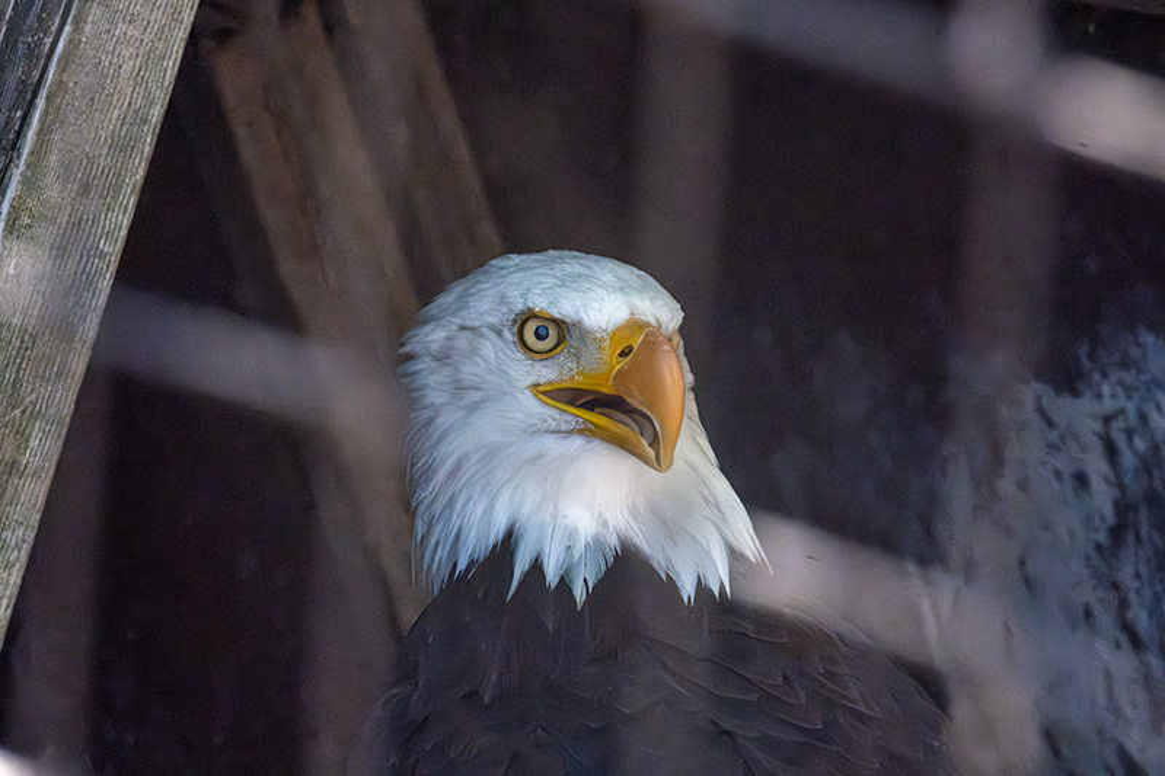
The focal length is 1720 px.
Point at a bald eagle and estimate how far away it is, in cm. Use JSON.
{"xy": [602, 558], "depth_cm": 71.8}
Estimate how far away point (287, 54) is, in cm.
84.8
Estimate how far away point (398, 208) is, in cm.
89.9
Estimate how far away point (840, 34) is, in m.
0.816
